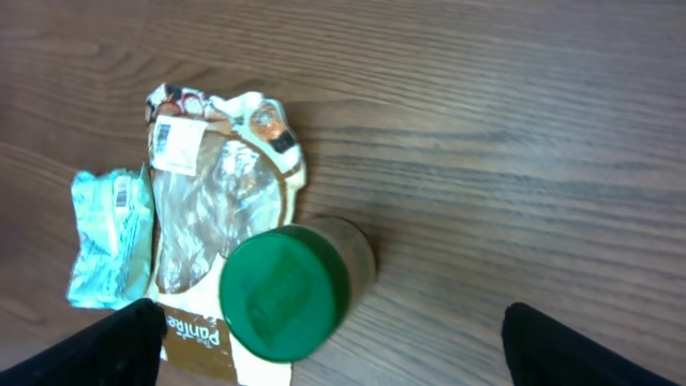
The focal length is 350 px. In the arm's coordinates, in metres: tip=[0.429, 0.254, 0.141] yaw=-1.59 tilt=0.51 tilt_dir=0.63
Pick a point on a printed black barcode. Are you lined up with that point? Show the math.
Printed black barcode: at (163, 132)
Where the gripper would land: (411, 238)
Error right in the image ≈ -0.179 m
Error up in the image ≈ 0.074 m
Image right, in the arm's axes = (cos(yaw), sin(yaw)) = (cos(-1.59), sin(-1.59)) = (-0.019, -1.000)
Image up, in the arm's axes = (-sin(yaw), cos(yaw)) = (1.000, -0.019)
Move = error right × image right + error up × image up = -0.179 × (-0.019, -1.000) + 0.074 × (1.000, -0.019) = (0.077, 0.178) m
Target = tip + move = (0.429, 0.254) + (0.077, 0.178) = (0.506, 0.432) m
Distance to move = √(0.077² + 0.178²) = 0.194 m
Lined up (within 0.02 m)? 0.194 ≥ 0.02, so no
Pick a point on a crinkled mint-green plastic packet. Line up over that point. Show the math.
Crinkled mint-green plastic packet: at (110, 196)
Where the gripper would land: (411, 238)
Error right in the image ≈ -0.248 m
Error up in the image ≈ 0.024 m
Image right, in the arm's axes = (cos(yaw), sin(yaw)) = (cos(-1.59), sin(-1.59)) = (-0.019, -1.000)
Image up, in the arm's axes = (-sin(yaw), cos(yaw)) = (1.000, -0.019)
Move = error right × image right + error up × image up = -0.248 × (-0.019, -1.000) + 0.024 × (1.000, -0.019) = (0.029, 0.248) m
Target = tip + move = (0.429, 0.254) + (0.029, 0.248) = (0.458, 0.502) m
Distance to move = √(0.029² + 0.248²) = 0.250 m
Already lined up (within 0.02 m)? 0.250 ≥ 0.02, so no
